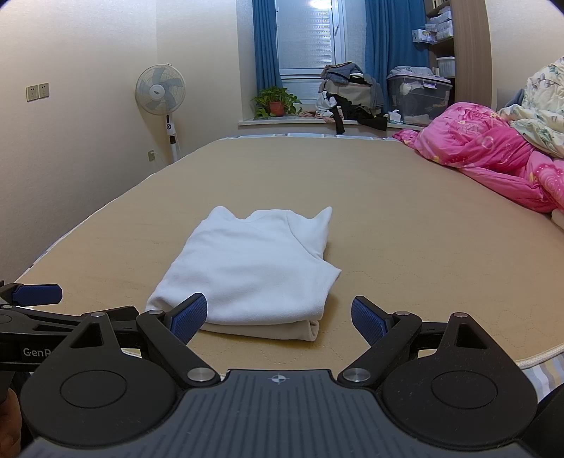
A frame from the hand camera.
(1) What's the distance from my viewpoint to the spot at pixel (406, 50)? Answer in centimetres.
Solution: About 200.1 centimetres
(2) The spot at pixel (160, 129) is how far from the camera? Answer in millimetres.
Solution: About 2060 millimetres
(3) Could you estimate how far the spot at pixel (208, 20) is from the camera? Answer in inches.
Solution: About 64.8 inches
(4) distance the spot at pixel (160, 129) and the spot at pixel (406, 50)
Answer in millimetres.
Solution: About 2583 millimetres
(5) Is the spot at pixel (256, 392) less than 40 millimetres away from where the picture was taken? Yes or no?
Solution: No
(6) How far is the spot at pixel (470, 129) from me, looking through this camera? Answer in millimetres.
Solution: About 902 millimetres
